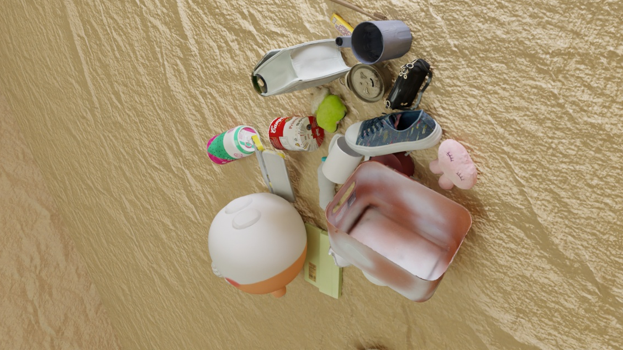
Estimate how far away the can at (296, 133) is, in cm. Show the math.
Opposite edges: (268, 135), (324, 133)
Real span ≈ 14.1 cm
Span in pixels = √((324 − 268)² + (135 − 133)²) = 56 px
Focal length ≈ 510 px
Distance from the camera = focal length × real span / span in pixels = 510 × 14.1 / 56 = 128.4 cm
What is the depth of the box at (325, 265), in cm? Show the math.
Opposite edges: (306, 223), (338, 298)
Real span ≈ 22.3 cm
Span in pixels = √((338 − 306)² + (298 − 223)²) = 82 px
Distance from the camera = focal length × real span / span in pixels = 510 × 22.3 / 82 = 138.7 cm
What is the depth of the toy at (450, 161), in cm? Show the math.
Opposite edges: (450, 138), (450, 189)
Real span ≈ 10.4 cm
Span in pixels = 189 − 138 = 51 px
Distance from the camera = focal length × real span / span in pixels = 510 × 10.4 / 51 = 104.0 cm
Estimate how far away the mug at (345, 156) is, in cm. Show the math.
Opposite edges: (349, 146), (325, 177)
Real span ≈ 9.3 cm
Span in pixels = √((349 − 325)² + (177 − 146)²) = 39 px
Distance from the camera = focal length × real span / span in pixels = 510 × 9.3 / 39 = 121.6 cm
